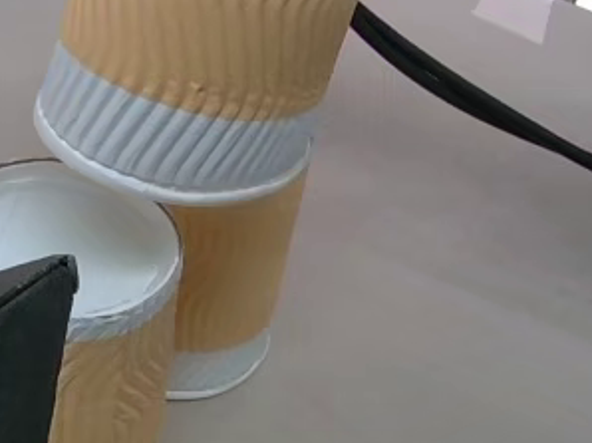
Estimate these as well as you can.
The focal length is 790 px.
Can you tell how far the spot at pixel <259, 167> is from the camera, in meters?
About 0.168 meters from the camera.

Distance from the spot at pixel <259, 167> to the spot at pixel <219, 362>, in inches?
Straight line: 3.5 inches.

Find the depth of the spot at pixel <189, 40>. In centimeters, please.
14.7 centimeters from the camera.

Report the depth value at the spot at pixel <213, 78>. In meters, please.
About 0.151 meters from the camera.

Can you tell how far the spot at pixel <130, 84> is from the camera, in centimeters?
15.1 centimeters or so.

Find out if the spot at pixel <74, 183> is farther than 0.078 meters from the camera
yes

